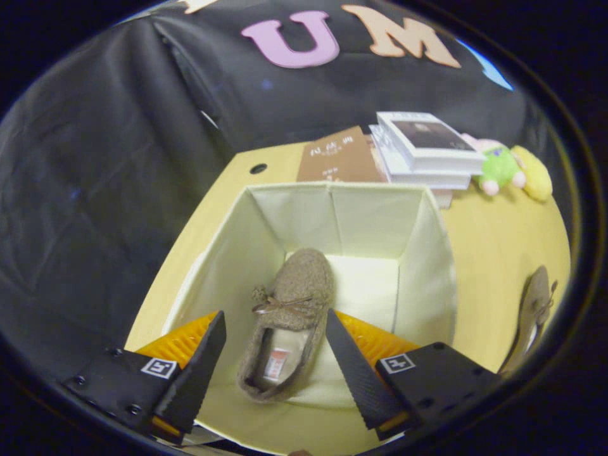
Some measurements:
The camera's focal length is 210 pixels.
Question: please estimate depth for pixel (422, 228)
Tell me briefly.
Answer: The depth of pixel (422, 228) is 19.6 centimetres.

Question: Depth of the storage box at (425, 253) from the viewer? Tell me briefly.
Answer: The storage box at (425, 253) sits 18.3 centimetres from the camera.

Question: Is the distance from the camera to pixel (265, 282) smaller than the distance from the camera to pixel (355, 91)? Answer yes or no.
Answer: Yes

